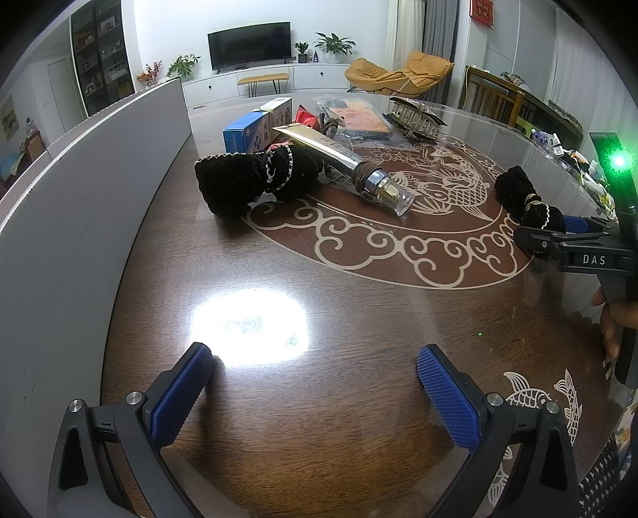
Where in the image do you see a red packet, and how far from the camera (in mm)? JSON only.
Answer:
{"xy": [305, 116], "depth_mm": 233}

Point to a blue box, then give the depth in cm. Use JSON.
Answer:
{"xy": [255, 128], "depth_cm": 20.1}

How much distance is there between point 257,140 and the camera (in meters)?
0.209

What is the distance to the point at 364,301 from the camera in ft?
0.417

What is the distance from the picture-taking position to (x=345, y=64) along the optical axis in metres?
1.860

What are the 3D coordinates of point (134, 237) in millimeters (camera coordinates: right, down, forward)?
(-143, -30, 157)

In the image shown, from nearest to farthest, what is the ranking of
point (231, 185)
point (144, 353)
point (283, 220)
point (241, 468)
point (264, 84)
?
1. point (241, 468)
2. point (144, 353)
3. point (231, 185)
4. point (283, 220)
5. point (264, 84)

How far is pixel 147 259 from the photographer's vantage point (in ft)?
0.480

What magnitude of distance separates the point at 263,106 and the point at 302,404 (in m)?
0.295

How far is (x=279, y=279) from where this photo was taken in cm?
13.5

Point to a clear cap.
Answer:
(397, 199)

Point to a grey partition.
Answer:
(80,199)

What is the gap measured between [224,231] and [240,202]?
0.024 m

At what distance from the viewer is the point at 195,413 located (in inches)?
3.57

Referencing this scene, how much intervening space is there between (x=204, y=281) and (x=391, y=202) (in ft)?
0.432

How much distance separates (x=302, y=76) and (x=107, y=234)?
2.717 m

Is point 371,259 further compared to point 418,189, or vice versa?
point 418,189

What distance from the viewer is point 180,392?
0.234 ft

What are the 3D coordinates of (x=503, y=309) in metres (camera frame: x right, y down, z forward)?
(0.122, 0.023, 0.121)

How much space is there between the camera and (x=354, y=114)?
29.7 centimetres

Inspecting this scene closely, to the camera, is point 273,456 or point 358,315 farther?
point 358,315
